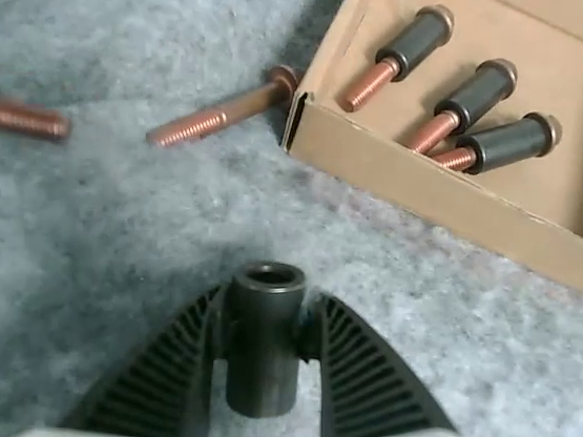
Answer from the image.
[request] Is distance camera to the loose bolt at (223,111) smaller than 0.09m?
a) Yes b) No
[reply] b) No
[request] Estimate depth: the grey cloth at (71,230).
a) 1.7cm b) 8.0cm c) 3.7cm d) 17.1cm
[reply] d) 17.1cm
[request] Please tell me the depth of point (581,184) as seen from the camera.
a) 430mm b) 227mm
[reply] b) 227mm
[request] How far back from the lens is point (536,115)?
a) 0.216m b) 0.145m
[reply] a) 0.216m
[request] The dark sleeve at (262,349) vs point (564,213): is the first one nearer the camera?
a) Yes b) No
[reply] a) Yes
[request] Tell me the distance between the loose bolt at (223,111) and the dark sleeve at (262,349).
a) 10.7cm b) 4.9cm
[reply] a) 10.7cm
